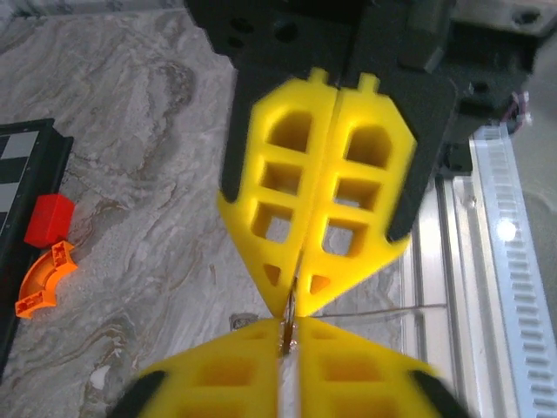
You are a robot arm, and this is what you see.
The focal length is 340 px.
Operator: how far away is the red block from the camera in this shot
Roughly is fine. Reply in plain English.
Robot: The red block sits about 0.40 m away.
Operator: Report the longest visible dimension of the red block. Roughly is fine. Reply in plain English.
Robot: Probably 0.06 m.
